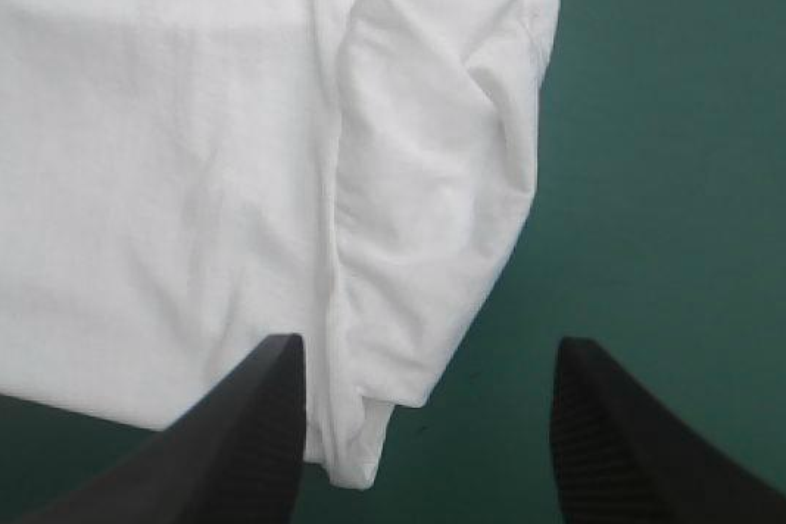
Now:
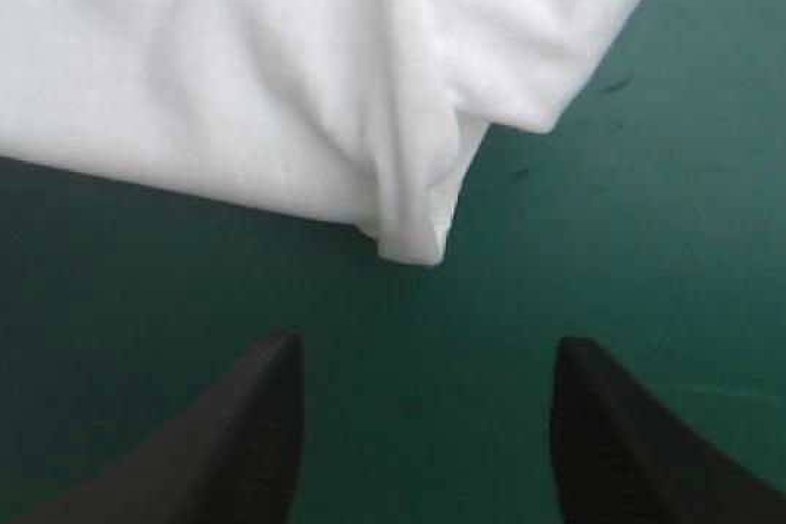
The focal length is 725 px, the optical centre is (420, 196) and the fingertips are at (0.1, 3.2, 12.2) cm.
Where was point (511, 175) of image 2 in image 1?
[415, 431]
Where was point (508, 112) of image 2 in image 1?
[394, 397]
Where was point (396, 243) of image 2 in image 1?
[335, 475]
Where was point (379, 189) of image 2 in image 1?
[323, 442]
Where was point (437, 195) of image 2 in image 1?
[356, 445]
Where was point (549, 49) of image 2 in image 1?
[412, 363]
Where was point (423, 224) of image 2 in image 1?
[348, 464]
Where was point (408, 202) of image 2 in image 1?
[337, 450]
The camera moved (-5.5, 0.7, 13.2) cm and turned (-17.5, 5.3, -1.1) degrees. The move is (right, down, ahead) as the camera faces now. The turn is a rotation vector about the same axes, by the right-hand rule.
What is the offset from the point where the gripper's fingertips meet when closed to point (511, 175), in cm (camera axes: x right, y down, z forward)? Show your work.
In image 1: (415, 431)
Lens distortion: small
Corrected for the turn = (415, 431) rotated by (17.5, -5.3, 1.1) degrees = (347, 201)
Disparity in x = 347 - 511 = -164 px
Pixels from centre = 347 - 420 = -73 px
Depth = (focal length * move right - pixels from centre * move ahead) / disparity = (725 * (-5.5) - (-73) * 13.2) / (-164) = (-3987.5 - (-963.6)) / (-164) = -3023.9 / (-164) = 18.4 cm
Right of the camera = (x - centre x) * depth / focal length = (511 - 420) * 18.4 / 725 = 2.3 cm
Down from the camera = (y - centre y) * depth / focal length = (175 - 196) * 18.4 / 725 = -0.5 cm
Offset = (right, down, depth) - fingertips = (2.3, -0.5, 18.4) - (0.1, 3.2, 12.2) = (2.2, -3.7, 6.2) cm
If I closed now, would that point be between the fingertips? no
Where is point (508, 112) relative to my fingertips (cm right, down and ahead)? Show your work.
In image 1: (394, 397)
Lens distortion: small
Corrected for the turn = (394, 397) rotated by (17.5, -5.3, 1.1) degrees = (326, 170)
Disparity in x = 326 - 508 = -182 px
Pixels from centre = 326 - 420 = -94 px
Depth = (focal length * move right - pixels from centre * move ahead) / disparity = (725 * (-5.5) - (-94) * 13.2) / (-182) = (-3987.5 - (-1240.8)) / (-182) = -2746.7 / (-182) = 15.1 cm
Right of the camera = (x - centre x) * depth / focal length = (508 - 420) * 15.1 / 725 = 1.8 cm
Down from the camera = (y - centre y) * depth / focal length = (112 - 196) * 15.1 / 725 = -1.7 cm
Offset = (right, down, depth) - fingertips = (1.8, -1.7, 15.1) - (0.1, 3.2, 12.2) = (1.7, -4.9, 2.9) cm
If I closed now, would that point be between the fingertips? no
